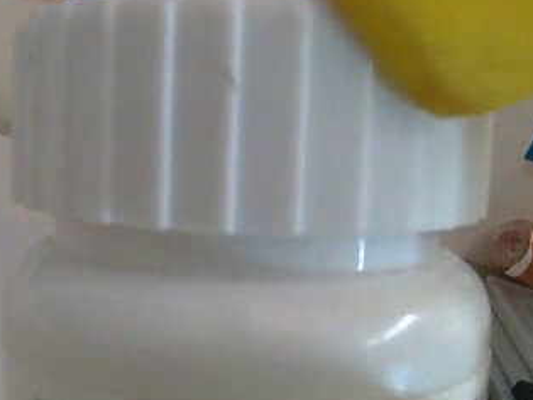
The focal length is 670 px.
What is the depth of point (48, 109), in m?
0.06
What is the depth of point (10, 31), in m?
0.62
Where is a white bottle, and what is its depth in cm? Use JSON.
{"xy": [236, 380], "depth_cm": 5.5}
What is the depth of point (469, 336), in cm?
6.3
